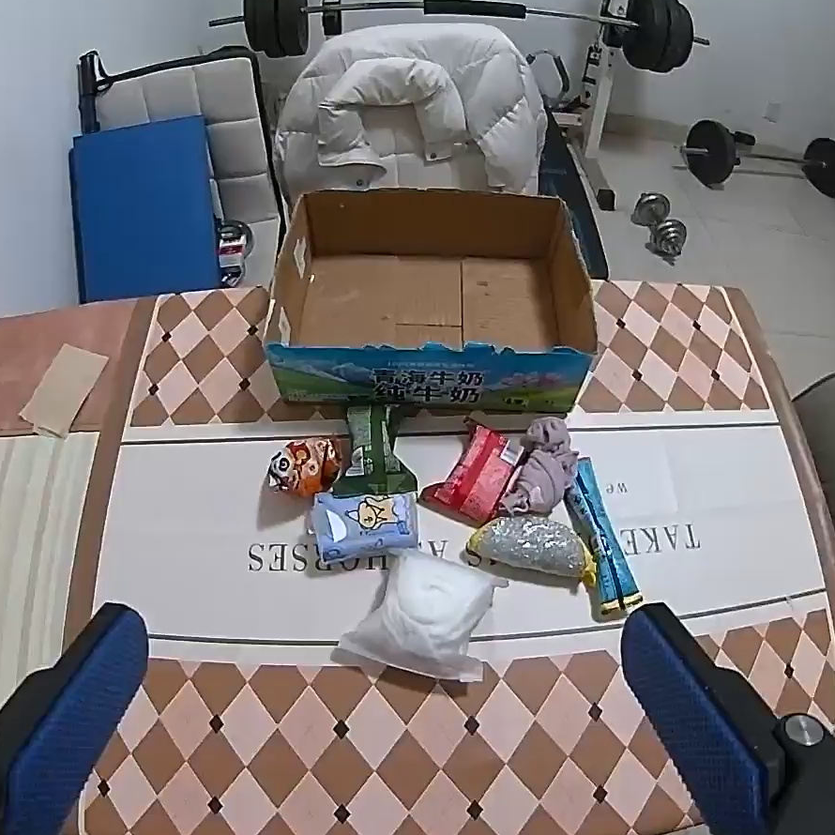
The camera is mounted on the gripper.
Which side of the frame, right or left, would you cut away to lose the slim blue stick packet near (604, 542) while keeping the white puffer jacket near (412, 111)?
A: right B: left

A

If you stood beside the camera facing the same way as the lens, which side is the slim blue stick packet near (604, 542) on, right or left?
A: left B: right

B

